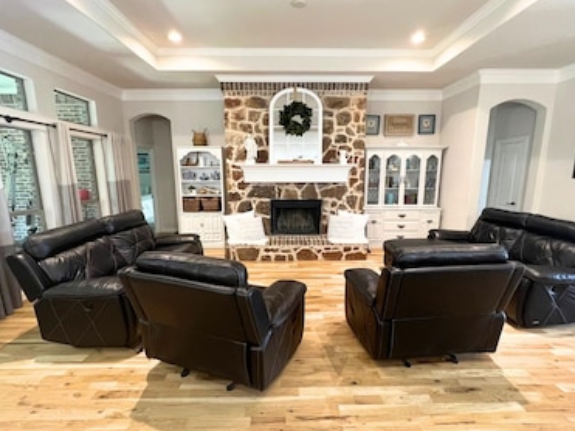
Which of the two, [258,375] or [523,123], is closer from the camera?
[258,375]

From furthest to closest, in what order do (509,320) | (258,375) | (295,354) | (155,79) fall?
(155,79) > (509,320) > (295,354) > (258,375)

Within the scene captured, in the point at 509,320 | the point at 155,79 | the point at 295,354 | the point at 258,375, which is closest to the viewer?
the point at 258,375

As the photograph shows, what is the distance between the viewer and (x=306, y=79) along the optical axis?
511 centimetres

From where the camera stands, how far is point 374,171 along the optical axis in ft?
18.9

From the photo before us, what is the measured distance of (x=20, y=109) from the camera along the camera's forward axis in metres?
3.84

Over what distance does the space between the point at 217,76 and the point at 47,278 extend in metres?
3.56

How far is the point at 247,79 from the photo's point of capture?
5.06 metres

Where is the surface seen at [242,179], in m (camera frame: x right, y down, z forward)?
(-0.73, -0.60, 5.55)

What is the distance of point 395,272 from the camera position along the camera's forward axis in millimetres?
2051

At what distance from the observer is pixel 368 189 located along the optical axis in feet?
18.9

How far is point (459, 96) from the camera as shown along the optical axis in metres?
5.26

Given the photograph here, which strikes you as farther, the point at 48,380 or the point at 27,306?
the point at 27,306

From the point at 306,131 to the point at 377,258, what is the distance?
237cm

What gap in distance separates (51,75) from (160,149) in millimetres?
2885

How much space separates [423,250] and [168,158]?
6.17 metres

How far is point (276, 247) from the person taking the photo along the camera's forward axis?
5.20 m

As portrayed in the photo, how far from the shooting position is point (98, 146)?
507 cm

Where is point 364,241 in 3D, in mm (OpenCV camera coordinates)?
(1274, 425, 5225)

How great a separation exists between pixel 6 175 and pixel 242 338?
3591 mm

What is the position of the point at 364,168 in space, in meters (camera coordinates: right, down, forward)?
(1.35, -0.79, 5.58)

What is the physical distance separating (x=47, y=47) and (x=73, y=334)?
323 cm

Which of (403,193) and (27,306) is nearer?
(27,306)
